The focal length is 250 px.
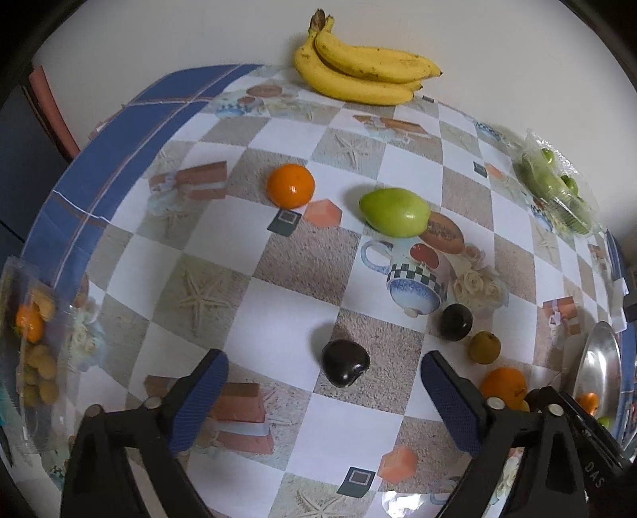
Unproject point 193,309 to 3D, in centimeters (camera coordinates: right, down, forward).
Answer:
(-9.6, 2.2, 16.2)

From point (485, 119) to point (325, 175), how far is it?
0.351 metres

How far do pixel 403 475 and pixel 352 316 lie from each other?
0.129 m

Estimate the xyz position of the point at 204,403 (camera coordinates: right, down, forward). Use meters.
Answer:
(-0.046, 0.048, 0.079)

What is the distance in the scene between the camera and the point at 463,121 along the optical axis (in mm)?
284

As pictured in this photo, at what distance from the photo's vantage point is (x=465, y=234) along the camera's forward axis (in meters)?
0.202

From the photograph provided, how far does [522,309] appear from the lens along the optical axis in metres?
0.181

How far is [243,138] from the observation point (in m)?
0.224

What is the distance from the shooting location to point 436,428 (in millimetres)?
144

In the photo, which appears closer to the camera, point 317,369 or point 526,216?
point 317,369

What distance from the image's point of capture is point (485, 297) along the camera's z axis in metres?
0.182

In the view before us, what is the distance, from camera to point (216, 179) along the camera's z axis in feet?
0.668

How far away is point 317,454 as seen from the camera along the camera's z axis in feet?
0.441

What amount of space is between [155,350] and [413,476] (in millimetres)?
215

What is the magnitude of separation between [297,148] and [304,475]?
0.923ft

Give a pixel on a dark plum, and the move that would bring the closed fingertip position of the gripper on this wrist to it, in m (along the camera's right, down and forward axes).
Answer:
(344, 362), offset (0.013, 0.013, 0.007)

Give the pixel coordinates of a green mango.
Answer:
(395,212)

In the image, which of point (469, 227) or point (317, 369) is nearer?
point (317, 369)

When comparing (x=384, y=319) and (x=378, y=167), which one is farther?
(x=378, y=167)
